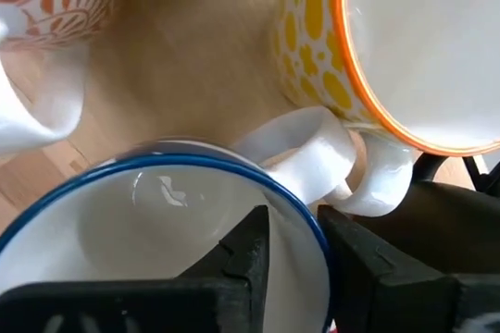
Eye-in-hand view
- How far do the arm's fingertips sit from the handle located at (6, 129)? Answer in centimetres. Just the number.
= 8.6
